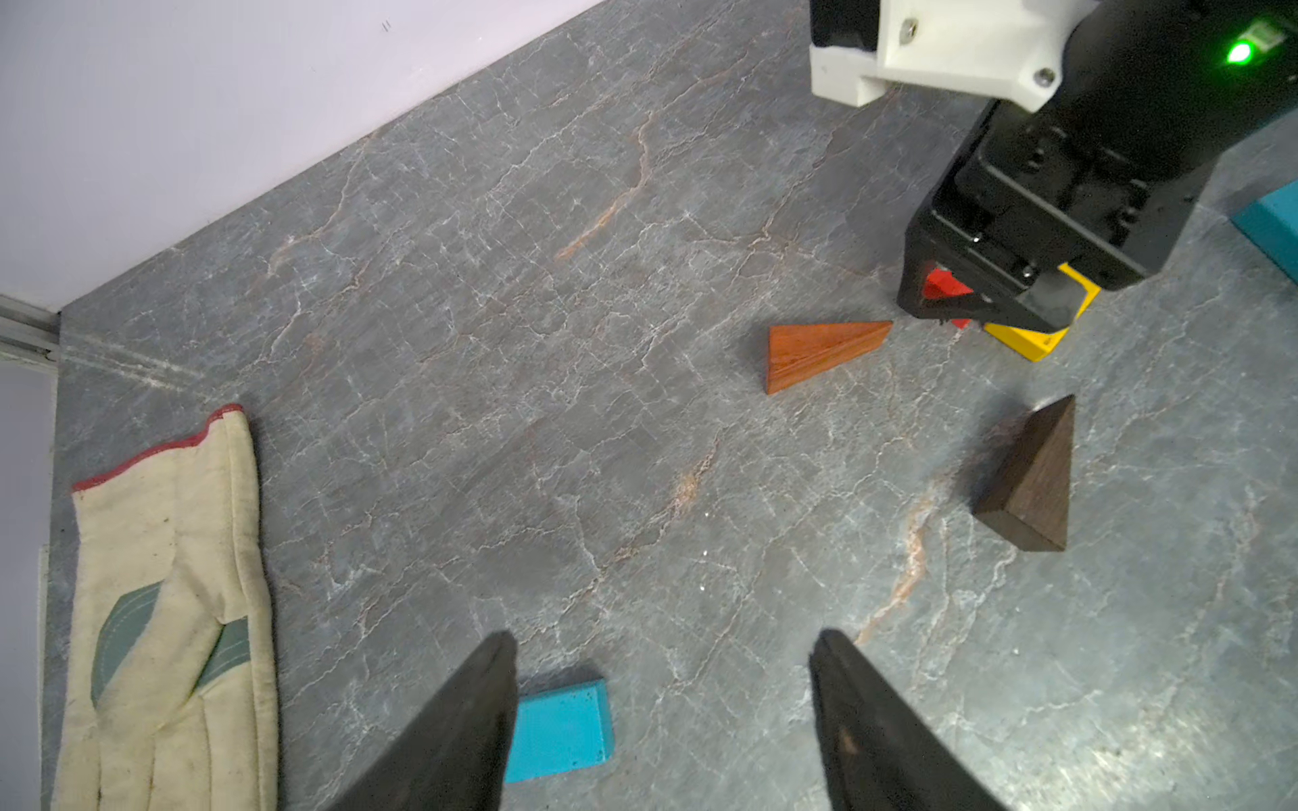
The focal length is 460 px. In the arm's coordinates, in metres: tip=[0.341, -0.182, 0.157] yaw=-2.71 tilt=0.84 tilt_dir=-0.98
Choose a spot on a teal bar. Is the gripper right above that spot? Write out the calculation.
Teal bar: at (559, 731)
Going straight down, the gripper lands at: (704, 612)
Error right in the image ≈ -0.068 m
Error up in the image ≈ -0.047 m
Image right, in the arm's axes = (cos(yaw), sin(yaw)) = (cos(-2.71), sin(-2.71)) = (-0.908, -0.418)
Image up, in the arm's axes = (-sin(yaw), cos(yaw)) = (0.418, -0.908)
Move = error right * image right + error up * image up = -0.068 * (-0.908, -0.418) + (-0.047) * (0.418, -0.908) = (0.042, 0.071) m
New position = tip + move = (0.341, -0.182) + (0.042, 0.071) = (0.383, -0.111) m
Length of the move = sqrt(0.042^2 + 0.071^2) = 0.082 m
Lined up (within 0.02 m)? 0.082 >= 0.02, so no
